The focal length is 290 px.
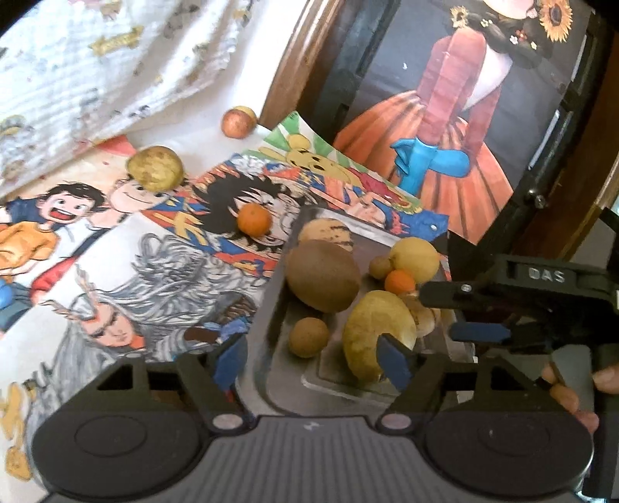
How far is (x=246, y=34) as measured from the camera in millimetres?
434

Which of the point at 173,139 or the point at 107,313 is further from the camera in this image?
the point at 173,139

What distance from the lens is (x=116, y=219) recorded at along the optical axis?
0.225 meters

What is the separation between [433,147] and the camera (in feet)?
2.464

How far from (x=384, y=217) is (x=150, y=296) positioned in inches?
13.50

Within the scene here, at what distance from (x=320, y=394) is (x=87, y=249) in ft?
0.712

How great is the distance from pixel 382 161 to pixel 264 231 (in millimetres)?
656

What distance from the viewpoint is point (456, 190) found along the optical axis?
80.8 cm

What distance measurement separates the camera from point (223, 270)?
23.4 centimetres

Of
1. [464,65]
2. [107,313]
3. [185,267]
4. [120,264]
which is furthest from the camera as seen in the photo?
[464,65]

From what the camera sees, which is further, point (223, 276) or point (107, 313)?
point (223, 276)

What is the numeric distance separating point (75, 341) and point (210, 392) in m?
0.129

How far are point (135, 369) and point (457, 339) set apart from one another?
234 millimetres

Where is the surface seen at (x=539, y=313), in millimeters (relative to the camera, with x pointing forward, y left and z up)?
(138, -144, -28)

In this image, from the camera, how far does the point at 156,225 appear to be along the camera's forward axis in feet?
0.762

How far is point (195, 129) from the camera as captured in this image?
470 mm

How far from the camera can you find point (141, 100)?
0.281m

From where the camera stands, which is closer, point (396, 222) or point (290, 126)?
point (396, 222)

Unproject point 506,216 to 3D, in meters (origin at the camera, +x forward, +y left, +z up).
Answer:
(0.810, -0.669, 0.178)

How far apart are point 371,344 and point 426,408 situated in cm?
12.0

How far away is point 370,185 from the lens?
581 millimetres

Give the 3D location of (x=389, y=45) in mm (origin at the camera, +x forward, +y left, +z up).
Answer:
(608, -220, 629)

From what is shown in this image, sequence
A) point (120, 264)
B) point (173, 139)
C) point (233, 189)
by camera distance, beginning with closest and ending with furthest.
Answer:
point (120, 264) → point (233, 189) → point (173, 139)
